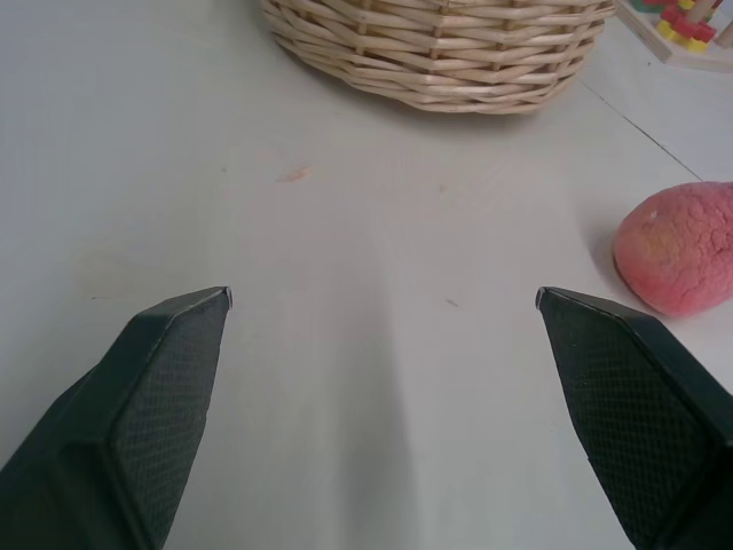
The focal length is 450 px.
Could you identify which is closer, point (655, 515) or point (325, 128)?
point (655, 515)

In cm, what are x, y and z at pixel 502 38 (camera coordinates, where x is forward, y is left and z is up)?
(20.3, -6.4, 10.7)

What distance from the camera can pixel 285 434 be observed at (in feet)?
0.46

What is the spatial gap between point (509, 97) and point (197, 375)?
213 mm

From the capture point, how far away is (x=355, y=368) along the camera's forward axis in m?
0.16

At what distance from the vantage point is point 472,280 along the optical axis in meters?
0.20

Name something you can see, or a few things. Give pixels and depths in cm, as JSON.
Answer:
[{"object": "peach", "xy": [678, 245], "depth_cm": 18.9}, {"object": "basket", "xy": [441, 52], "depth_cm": 20.5}]

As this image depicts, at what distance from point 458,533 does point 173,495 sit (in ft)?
0.32

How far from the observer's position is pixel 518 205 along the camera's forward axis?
23.9 centimetres

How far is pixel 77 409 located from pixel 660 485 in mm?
79

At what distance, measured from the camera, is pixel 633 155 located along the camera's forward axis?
11.88 inches

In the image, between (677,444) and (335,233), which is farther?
(335,233)

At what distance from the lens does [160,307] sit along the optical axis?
0.08 metres

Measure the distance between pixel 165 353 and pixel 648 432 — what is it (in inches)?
2.85

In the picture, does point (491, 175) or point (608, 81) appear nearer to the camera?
point (491, 175)

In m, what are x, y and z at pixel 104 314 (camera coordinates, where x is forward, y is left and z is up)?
(0.150, 0.085, -0.014)

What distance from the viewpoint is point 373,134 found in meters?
0.24

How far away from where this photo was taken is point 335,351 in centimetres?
16.3
